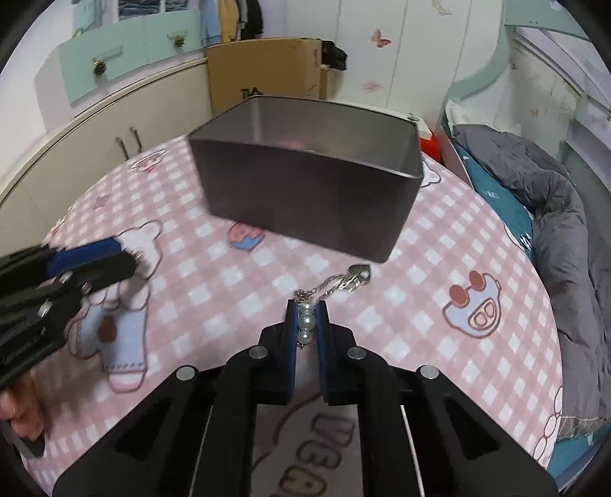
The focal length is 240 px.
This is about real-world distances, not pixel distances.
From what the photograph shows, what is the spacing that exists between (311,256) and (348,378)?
92 millimetres

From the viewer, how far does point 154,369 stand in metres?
0.100

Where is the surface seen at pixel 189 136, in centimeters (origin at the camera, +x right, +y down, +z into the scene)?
(-7.4, -7.3, 12.8)

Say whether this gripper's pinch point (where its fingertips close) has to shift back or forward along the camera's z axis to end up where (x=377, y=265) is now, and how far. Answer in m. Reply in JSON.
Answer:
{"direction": "forward", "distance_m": 0.020}

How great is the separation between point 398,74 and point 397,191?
157.3 centimetres

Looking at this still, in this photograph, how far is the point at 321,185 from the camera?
0.393ft

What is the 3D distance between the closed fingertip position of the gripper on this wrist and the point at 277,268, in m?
0.035

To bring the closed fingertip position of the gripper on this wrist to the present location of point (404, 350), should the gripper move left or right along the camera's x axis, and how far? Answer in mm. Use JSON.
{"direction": "right", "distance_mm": 54}

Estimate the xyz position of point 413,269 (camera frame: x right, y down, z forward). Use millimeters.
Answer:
(74, 14, 148)

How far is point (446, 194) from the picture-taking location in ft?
0.651

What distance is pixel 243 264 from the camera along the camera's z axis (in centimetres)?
14.8

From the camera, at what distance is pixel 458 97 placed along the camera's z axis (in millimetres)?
1046

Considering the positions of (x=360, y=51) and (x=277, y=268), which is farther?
(x=360, y=51)

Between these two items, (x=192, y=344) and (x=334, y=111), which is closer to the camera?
(x=192, y=344)

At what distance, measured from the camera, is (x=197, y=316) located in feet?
0.405

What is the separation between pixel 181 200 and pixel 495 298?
271 millimetres

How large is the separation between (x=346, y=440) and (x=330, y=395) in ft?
0.170

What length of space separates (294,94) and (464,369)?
3.292 feet

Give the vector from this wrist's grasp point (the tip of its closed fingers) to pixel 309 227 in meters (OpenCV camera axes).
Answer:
(0.002, -0.050, 0.018)

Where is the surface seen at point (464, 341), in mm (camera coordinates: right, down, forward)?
(101, 59, 115)

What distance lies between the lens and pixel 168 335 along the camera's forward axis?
0.114 metres

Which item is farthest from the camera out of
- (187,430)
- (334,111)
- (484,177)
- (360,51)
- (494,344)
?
(360,51)

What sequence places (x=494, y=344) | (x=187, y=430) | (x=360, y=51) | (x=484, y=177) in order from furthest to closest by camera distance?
(x=360, y=51)
(x=484, y=177)
(x=494, y=344)
(x=187, y=430)

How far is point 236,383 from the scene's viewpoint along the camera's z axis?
0.202 feet

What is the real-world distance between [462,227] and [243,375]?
20.1 cm

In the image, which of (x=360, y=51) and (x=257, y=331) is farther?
(x=360, y=51)

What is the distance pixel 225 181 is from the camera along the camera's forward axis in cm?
14.1
